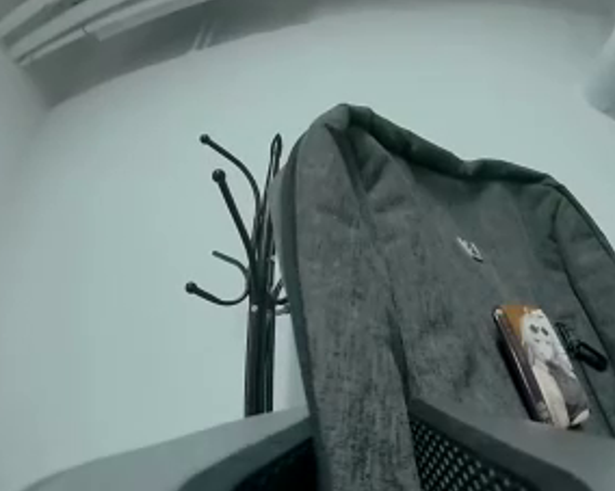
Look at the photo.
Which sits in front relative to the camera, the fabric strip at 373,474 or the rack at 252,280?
The fabric strip, by the look of it.

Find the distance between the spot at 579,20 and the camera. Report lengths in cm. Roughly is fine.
The depth is 103 cm.

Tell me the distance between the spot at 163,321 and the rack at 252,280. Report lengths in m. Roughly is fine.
Best guess: 0.50 m.

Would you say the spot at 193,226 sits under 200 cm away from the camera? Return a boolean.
true

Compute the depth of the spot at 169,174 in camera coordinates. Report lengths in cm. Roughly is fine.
The camera is 119 cm from the spot at 169,174.

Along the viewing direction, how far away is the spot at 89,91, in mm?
Depth: 1715 mm.

